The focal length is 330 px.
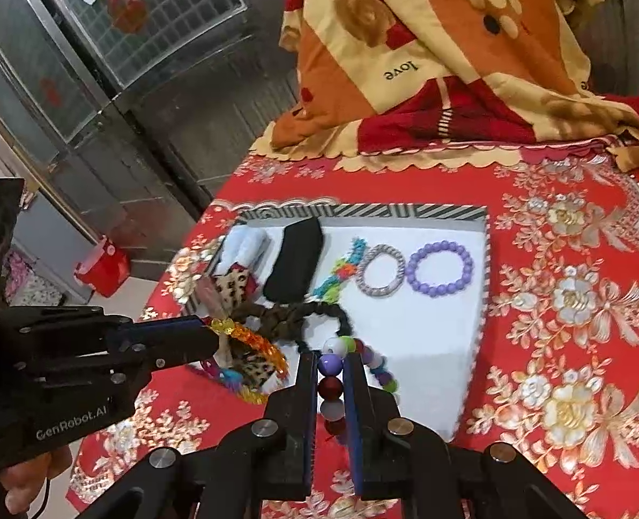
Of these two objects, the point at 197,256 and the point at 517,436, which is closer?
the point at 517,436

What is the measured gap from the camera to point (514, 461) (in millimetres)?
58

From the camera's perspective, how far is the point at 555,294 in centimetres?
25.1

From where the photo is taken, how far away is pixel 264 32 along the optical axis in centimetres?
66.2

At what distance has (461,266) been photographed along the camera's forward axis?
310 millimetres

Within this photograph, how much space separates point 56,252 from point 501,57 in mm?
3070

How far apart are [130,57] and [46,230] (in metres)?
2.073

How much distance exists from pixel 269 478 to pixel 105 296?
2797 mm

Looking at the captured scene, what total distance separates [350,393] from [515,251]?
0.283 meters

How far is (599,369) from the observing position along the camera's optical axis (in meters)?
0.191

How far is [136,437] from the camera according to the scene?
0.329 meters

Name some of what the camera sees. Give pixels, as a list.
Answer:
- multicolour bracelet (330,365)
- amber bracelet (247,335)

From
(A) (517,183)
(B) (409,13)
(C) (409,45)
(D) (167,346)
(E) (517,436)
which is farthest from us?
(C) (409,45)

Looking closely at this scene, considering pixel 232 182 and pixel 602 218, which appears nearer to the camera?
pixel 602 218

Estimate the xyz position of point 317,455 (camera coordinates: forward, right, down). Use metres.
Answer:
(0.250, -0.002, 0.169)

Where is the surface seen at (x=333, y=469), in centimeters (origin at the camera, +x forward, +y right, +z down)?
(23.6, 1.1, 17.6)

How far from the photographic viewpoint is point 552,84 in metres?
0.357

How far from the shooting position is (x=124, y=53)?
2.651 ft
